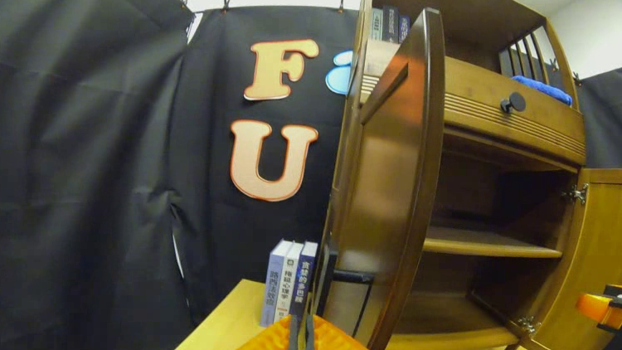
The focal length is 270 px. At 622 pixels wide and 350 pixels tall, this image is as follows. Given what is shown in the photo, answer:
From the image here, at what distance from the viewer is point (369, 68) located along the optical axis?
39.3cm

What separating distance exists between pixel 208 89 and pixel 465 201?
996 mm

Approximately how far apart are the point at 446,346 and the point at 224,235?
85.0cm

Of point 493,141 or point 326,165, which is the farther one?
point 326,165

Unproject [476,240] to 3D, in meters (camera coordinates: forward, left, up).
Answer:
(0.465, -0.348, -0.151)

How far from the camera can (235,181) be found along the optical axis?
36.58 inches

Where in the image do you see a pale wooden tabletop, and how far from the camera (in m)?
[206,348], 0.433 m

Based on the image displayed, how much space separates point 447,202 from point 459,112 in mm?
416

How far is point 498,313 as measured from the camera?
0.517m

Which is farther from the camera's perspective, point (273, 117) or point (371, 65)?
point (273, 117)

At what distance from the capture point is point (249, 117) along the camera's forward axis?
3.035 feet

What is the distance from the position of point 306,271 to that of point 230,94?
75.6 centimetres

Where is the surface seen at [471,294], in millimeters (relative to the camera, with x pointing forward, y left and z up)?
(699, -551, -452)

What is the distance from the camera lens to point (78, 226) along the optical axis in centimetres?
55.0

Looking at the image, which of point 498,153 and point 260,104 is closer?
point 498,153

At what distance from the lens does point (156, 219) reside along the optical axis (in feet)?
2.739

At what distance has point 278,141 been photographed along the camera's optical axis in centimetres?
91.7

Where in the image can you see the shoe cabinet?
(480, 133)

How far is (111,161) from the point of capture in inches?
26.56
